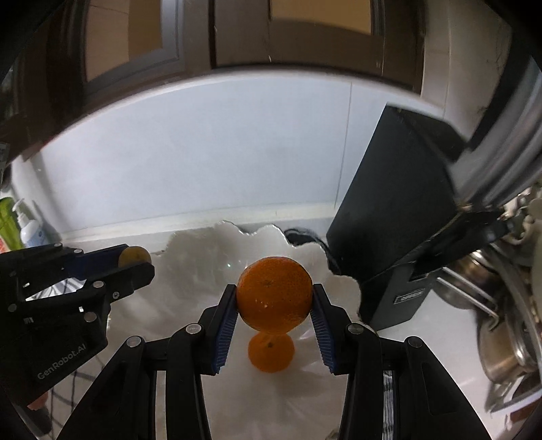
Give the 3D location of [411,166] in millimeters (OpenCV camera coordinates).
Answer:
(94, -46, 116)

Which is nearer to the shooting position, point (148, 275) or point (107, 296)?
point (107, 296)

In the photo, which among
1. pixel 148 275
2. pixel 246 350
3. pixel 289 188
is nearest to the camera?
pixel 148 275

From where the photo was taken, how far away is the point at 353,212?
0.218 m

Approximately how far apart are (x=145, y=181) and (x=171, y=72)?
0.205m

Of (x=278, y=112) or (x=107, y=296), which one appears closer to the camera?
(x=107, y=296)

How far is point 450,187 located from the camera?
0.085 metres

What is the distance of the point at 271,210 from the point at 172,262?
0.163 m

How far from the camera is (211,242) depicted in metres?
0.263

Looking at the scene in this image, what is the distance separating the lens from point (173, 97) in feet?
0.613

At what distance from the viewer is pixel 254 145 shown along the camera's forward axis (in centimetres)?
24.8

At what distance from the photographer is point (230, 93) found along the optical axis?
0.648ft

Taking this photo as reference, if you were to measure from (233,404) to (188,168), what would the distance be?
290mm

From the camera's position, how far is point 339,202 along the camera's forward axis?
32.6cm

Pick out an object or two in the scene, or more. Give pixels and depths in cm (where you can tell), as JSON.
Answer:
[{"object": "soap bottle", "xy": [29, 226]}, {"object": "large orange", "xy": [274, 293], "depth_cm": 10.2}, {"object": "bowl", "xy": [196, 270], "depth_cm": 25.8}, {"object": "black knife block", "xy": [400, 216], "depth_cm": 13.6}, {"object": "small orange", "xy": [270, 351], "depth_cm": 17.4}]

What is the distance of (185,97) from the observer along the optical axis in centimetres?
19.1

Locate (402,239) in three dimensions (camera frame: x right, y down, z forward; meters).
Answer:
(0.096, 0.005, 0.134)

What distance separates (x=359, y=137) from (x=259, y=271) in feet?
0.797
